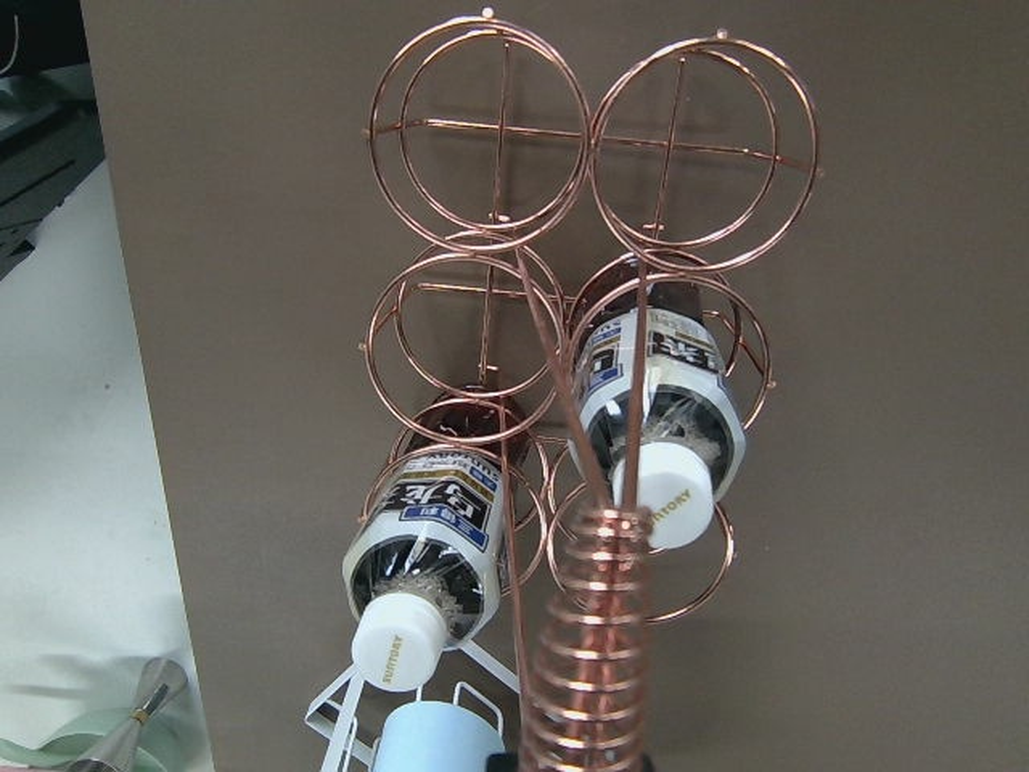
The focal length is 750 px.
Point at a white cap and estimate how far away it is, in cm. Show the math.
Pixel: (397, 644)
Edges: (380, 688), (417, 595)
Size in the image = √((417 − 380)² + (688 − 595)²) = 100 px
Physical size ≈ 4.0 cm
Distance = focal length × physical size ÷ size in the image = 750 × 4.0 ÷ 100 = 30.0 cm
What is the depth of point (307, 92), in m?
0.402
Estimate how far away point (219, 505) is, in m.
0.497
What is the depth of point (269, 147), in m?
0.413
